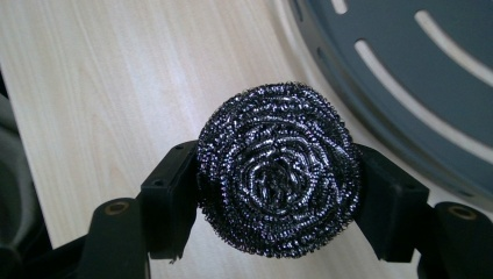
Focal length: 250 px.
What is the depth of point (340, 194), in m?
0.07
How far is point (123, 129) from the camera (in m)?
0.19
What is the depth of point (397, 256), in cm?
6.5
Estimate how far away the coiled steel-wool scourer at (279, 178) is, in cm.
7.0
